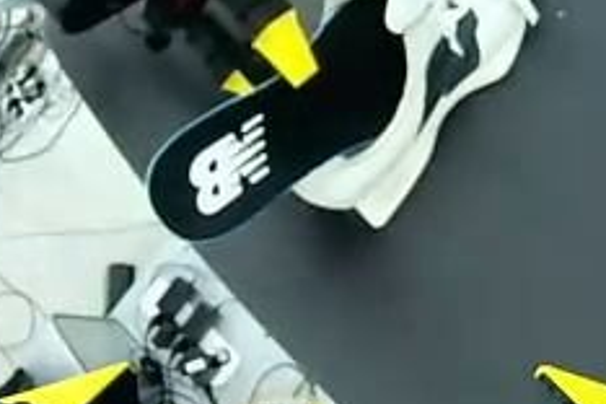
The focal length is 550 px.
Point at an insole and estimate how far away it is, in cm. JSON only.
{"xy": [226, 167], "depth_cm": 28.8}
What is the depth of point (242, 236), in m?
0.452
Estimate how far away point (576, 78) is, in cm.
39.8
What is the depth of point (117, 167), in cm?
147.0
